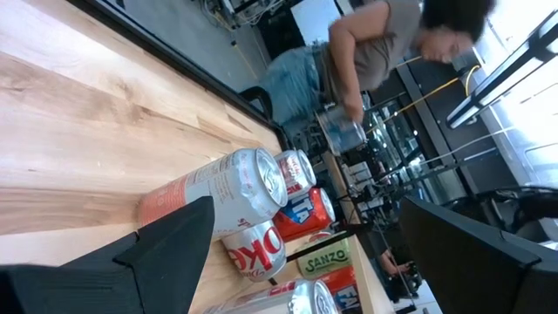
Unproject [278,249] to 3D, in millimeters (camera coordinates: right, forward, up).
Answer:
(-4, 347, -111)

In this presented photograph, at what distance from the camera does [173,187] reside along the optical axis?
240 millimetres

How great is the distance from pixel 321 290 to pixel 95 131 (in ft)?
0.78

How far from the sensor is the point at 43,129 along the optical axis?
7.89 inches

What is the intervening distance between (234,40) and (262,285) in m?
3.43

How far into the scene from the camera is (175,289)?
0.250 feet

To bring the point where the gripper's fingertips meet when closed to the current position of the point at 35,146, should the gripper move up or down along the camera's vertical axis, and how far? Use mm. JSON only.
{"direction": "up", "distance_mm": 28}

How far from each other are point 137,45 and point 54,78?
0.14 meters

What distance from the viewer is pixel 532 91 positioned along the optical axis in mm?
2763

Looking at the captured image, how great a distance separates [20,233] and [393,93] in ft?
12.72

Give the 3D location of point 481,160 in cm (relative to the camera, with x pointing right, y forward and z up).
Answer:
(240.6, 336.6, -0.2)

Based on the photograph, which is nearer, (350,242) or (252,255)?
(252,255)

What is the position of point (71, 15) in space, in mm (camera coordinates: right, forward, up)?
(-199, 265, 137)

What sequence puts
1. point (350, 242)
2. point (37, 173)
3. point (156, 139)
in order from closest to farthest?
point (37, 173), point (156, 139), point (350, 242)

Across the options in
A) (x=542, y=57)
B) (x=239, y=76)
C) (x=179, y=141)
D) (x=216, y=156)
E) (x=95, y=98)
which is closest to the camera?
(x=95, y=98)

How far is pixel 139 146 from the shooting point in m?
0.28

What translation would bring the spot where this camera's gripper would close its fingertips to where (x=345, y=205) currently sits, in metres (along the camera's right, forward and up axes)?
(0.432, 1.839, -0.294)

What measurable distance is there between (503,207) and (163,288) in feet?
2.57

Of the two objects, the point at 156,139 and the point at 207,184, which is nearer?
the point at 207,184

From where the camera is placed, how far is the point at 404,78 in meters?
3.58

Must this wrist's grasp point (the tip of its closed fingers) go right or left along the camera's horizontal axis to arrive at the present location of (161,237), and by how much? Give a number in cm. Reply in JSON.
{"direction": "left", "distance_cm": 4.0}

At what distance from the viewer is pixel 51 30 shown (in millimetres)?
238

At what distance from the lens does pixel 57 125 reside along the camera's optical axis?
21.1 centimetres

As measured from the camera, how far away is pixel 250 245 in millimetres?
329

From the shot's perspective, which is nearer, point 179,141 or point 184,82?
point 179,141

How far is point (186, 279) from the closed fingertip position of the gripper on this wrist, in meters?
0.05
